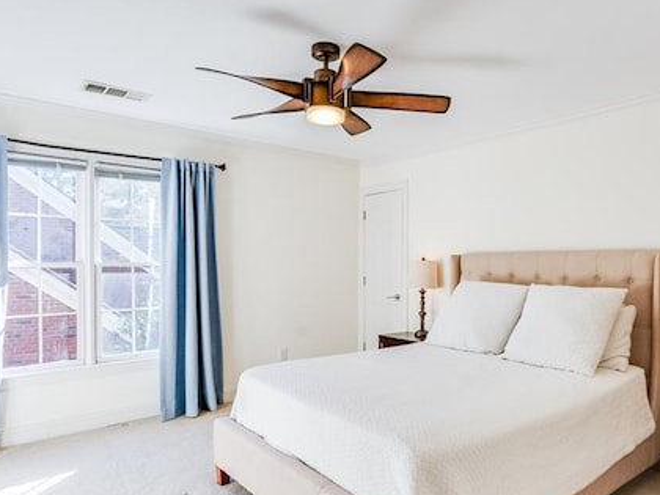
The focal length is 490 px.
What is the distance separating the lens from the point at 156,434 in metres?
3.72

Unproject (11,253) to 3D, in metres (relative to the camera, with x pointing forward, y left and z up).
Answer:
(3.70, 2.24, -0.05)

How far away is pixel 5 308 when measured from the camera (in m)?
3.58

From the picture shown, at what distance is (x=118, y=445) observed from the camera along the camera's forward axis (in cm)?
352

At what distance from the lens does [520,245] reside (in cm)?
385

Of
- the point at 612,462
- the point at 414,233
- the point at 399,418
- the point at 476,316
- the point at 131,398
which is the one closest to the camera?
the point at 399,418

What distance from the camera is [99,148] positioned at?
13.1 feet

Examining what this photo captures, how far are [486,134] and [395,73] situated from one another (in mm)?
1504

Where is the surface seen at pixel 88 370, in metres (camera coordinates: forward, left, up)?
(3.91, 1.83, -0.95)

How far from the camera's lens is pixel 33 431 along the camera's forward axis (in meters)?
3.66

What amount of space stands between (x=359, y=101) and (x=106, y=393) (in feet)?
9.91

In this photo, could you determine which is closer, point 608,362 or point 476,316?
point 608,362

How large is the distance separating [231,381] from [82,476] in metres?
1.65

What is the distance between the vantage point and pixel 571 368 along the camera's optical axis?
2.66 m

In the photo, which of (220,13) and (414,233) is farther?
(414,233)

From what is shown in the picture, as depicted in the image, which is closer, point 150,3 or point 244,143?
point 150,3

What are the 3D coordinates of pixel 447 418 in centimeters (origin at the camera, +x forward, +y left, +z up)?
(194, -48, -69)

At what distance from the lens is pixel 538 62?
267 centimetres

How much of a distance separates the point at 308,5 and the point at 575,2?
1.14 m

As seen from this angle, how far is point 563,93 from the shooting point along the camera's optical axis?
3.10 meters

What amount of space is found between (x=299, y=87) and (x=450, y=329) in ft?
6.48

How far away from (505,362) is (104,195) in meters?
3.25

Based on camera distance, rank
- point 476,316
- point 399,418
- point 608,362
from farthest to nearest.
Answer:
point 476,316
point 608,362
point 399,418
